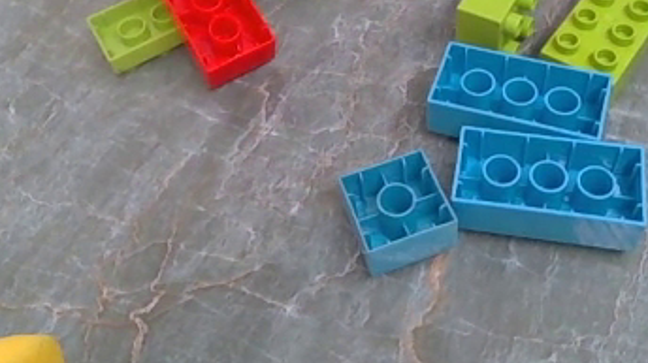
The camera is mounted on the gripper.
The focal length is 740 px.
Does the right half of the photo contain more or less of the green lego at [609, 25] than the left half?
more
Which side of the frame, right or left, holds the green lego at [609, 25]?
right
